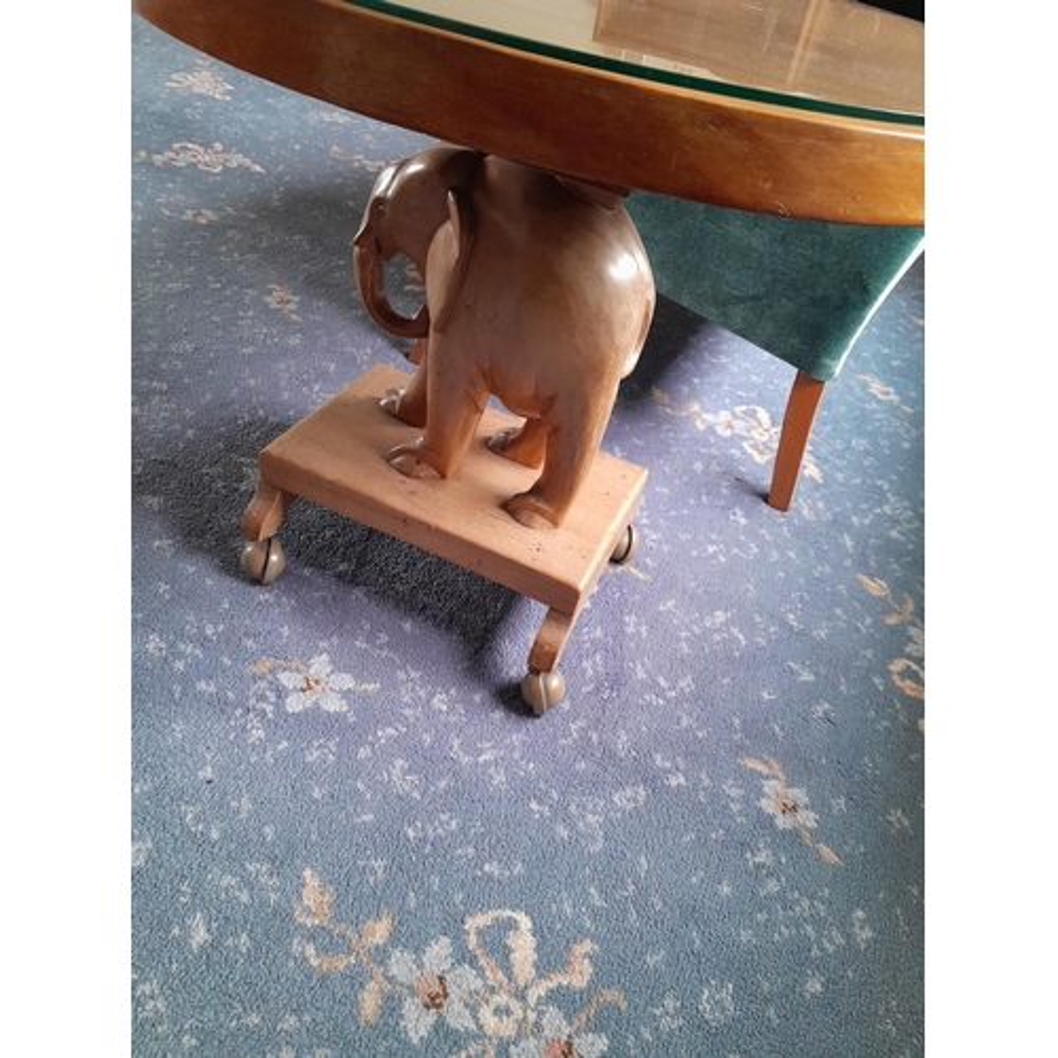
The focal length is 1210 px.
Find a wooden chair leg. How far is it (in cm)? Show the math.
Position in the image: (794, 439)
Edges: (777, 508), (809, 375)
Apparent size = sqrt((809 - 777)^2 + (508 - 375)^2) = 137 px
Physical size: about 19.5 cm
Depth = focal length * physical size / apparent size = 1210 * 19.5 / 137 = 172.2 cm
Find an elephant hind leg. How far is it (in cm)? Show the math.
Position in the image: (561, 468)
Edges: (530, 527), (614, 394)
Apparent size = sqrt((614 - 530)^2 + (527 - 394)^2) = 157 px
Physical size: about 17.2 cm
Depth = focal length * physical size / apparent size = 1210 * 17.2 / 157 = 132.6 cm
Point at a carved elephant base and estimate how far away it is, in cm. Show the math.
Position in the image: (447, 511)
Edges: (269, 447), (625, 561)
Apparent size = sqrt((625 - 269)^2 + (561 - 447)^2) = 374 px
Physical size: about 42.5 cm
Depth = focal length * physical size / apparent size = 1210 * 42.5 / 374 = 137.5 cm
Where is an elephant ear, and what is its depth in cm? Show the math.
Position in the image: (449, 259)
Edges: (436, 331), (462, 189)
Apparent size = sqrt((462 - 436)^2 + (331 - 189)^2) = 144 px
Physical size: about 14.7 cm
Depth = focal length * physical size / apparent size = 1210 * 14.7 / 144 = 123.5 cm
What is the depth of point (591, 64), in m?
0.885
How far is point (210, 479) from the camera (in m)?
1.539
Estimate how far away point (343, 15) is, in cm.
89.9
